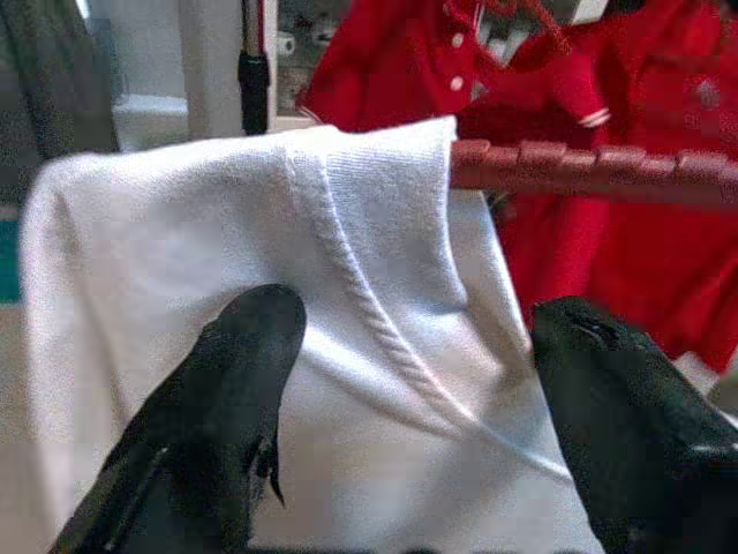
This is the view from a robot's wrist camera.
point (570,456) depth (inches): 3.3
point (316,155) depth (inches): 3.3
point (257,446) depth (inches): 2.8
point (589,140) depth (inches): 16.0
